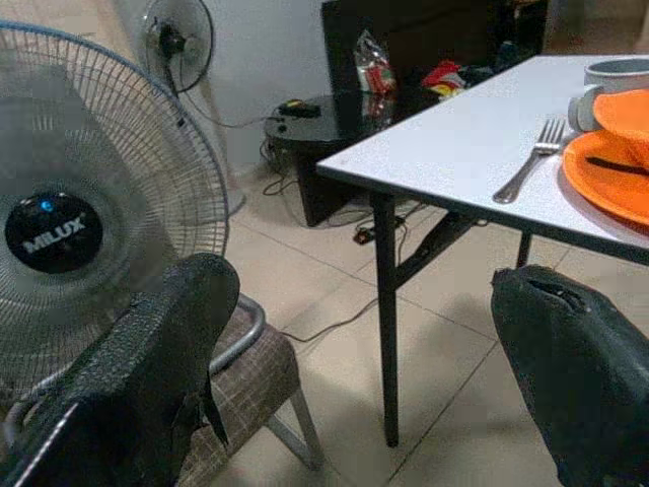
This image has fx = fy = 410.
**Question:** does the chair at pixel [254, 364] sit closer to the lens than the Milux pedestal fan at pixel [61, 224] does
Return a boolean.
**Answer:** false

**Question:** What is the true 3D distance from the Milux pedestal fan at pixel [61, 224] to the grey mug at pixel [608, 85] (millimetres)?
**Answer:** 640 mm

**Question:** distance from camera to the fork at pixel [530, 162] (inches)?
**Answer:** 19.5 in

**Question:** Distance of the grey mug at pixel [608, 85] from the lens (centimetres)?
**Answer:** 47.3 cm

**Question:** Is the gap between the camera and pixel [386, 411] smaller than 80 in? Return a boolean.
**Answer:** true

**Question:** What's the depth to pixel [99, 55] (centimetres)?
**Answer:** 46.1 cm

